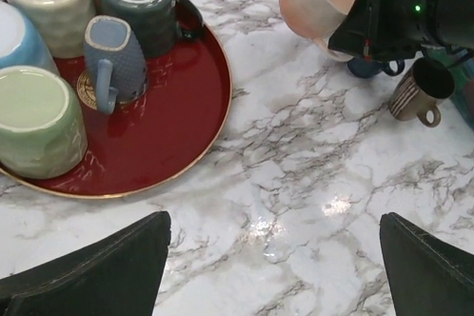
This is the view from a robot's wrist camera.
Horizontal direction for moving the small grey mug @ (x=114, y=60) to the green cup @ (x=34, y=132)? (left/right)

left

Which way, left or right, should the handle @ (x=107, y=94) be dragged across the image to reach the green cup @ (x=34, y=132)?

left

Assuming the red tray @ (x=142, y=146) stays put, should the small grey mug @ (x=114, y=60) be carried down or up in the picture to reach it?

down

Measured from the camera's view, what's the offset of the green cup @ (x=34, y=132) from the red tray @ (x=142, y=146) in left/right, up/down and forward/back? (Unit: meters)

left: 0.051; up: 0.003; back: 0.116

